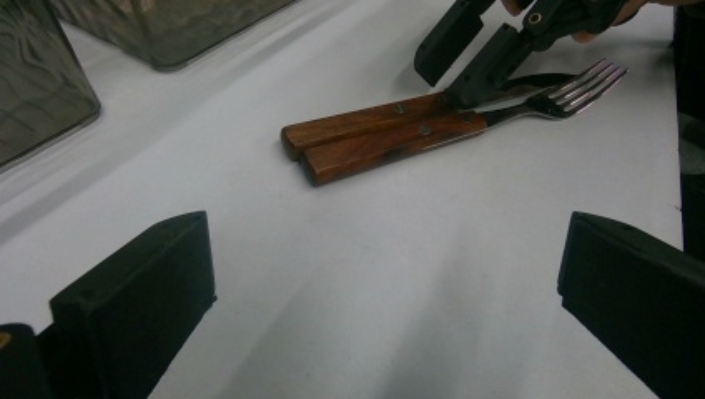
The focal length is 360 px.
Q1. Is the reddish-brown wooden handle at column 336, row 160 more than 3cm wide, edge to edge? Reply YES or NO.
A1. NO.

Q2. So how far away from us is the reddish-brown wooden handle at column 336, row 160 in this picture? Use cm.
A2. 15.7cm.

